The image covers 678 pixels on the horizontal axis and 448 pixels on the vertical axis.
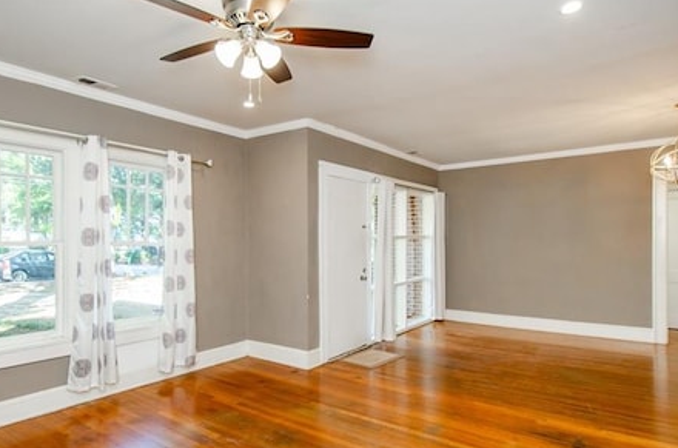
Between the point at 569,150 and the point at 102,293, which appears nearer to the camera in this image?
the point at 102,293

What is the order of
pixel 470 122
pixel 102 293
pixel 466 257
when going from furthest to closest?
pixel 466 257
pixel 470 122
pixel 102 293

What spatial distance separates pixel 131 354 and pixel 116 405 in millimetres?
542

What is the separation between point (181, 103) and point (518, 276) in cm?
547

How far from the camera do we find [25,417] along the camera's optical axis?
313 centimetres

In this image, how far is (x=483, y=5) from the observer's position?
2.49 meters

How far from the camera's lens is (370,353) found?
17.0 feet

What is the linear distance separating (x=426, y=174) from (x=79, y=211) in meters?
5.18

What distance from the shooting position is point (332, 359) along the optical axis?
4897 millimetres

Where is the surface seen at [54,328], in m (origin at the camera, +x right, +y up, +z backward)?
(-2.37, -0.87, -3.45)

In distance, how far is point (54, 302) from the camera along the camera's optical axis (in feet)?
11.4

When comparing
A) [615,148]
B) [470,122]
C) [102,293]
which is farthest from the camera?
[615,148]

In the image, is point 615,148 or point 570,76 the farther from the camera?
point 615,148

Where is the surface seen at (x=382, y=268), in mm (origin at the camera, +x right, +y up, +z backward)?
(557, -590, -5710)

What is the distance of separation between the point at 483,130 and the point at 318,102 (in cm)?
220

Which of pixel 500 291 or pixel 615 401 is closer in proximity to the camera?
pixel 615 401

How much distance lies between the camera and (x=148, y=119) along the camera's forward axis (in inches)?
162

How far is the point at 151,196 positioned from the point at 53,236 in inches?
39.6

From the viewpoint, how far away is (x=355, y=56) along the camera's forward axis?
3.11m

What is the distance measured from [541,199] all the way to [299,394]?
190 inches

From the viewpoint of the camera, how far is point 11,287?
3.20 meters

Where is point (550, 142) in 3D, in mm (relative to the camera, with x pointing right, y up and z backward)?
(2759, 1063, -5934)

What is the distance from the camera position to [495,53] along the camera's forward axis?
3107mm
